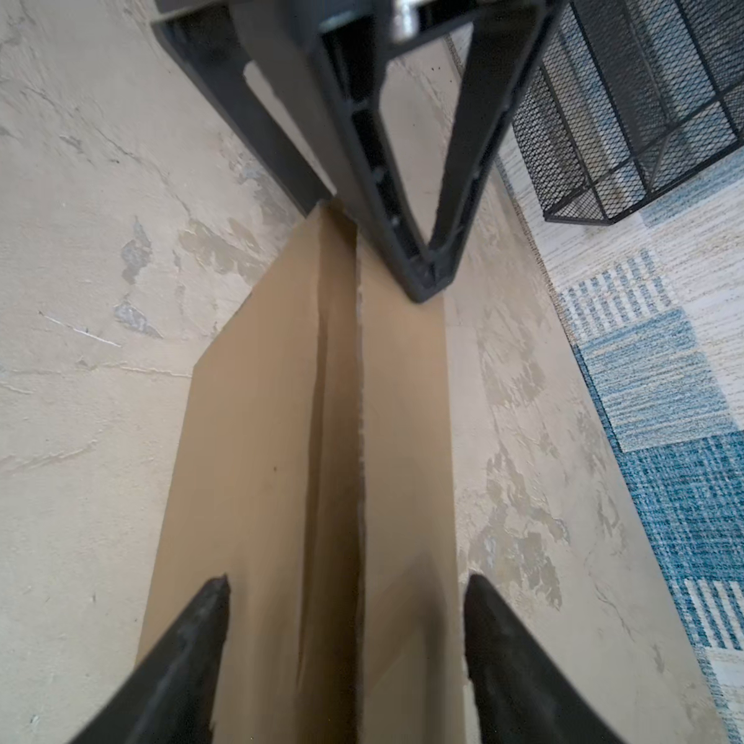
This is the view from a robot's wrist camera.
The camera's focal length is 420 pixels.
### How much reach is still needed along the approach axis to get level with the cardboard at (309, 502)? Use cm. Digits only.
1.2

